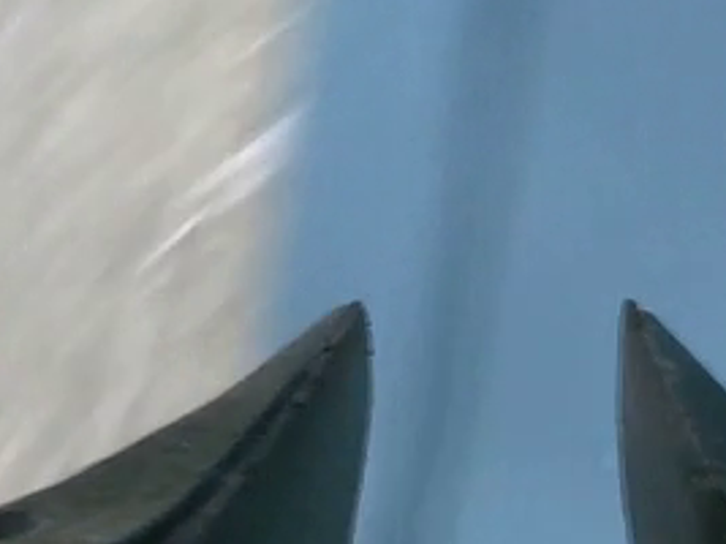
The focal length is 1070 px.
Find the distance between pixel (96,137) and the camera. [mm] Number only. 450
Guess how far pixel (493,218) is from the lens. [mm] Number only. 326
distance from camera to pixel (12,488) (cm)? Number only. 52.1
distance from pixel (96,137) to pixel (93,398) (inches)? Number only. 4.3
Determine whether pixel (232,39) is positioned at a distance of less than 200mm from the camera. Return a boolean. false
